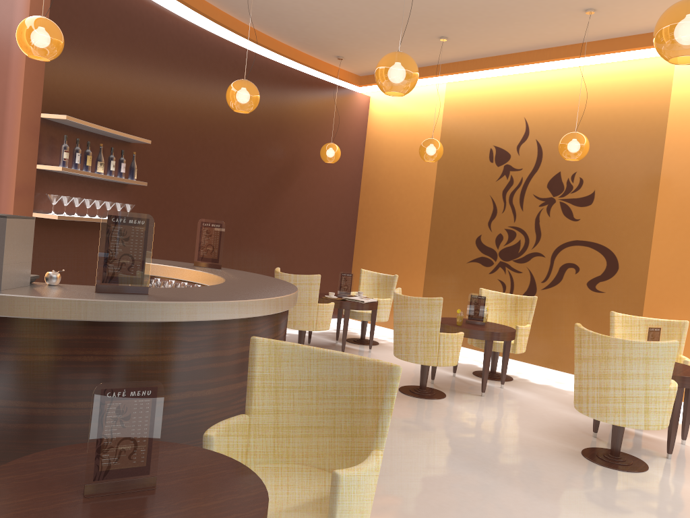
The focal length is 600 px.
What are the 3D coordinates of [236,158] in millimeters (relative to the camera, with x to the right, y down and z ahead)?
(-1443, -1335, 7972)

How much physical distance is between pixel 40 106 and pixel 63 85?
1.16 ft

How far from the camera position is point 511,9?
618 centimetres

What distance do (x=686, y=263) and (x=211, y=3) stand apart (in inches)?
239

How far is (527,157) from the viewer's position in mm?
7841

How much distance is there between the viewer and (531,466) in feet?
14.1

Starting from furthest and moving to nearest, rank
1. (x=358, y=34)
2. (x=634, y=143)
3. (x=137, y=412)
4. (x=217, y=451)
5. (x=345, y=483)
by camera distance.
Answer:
1. (x=358, y=34)
2. (x=634, y=143)
3. (x=217, y=451)
4. (x=345, y=483)
5. (x=137, y=412)

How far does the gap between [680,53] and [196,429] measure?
3008 millimetres

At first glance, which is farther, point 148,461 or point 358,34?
point 358,34

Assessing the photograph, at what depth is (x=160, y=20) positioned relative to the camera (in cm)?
662

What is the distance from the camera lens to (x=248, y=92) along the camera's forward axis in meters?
5.21

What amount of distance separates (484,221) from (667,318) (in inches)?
103

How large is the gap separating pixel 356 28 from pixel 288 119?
1860mm

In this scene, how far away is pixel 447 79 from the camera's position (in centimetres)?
866

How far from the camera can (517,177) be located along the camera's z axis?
26.0 ft

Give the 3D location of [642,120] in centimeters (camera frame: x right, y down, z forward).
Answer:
(341, -159, 685)

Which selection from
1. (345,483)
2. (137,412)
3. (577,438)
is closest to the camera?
(137,412)

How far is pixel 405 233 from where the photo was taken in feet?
30.2

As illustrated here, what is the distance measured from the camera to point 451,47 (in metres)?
7.59

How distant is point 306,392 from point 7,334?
4.48 ft

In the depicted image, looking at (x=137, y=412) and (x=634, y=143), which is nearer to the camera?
(x=137, y=412)

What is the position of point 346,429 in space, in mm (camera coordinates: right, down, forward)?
(4, 754, 2636)
